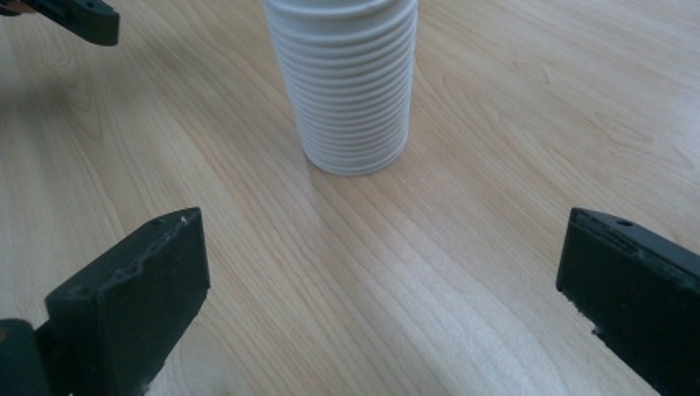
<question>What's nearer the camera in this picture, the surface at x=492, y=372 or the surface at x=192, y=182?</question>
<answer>the surface at x=492, y=372</answer>
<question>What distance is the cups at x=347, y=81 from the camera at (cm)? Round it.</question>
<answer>17 centimetres</answer>
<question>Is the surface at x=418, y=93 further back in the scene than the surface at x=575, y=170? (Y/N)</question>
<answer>Y</answer>
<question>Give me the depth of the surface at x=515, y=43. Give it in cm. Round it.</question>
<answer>28 centimetres</answer>
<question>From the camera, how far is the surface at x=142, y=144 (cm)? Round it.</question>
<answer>26 centimetres</answer>
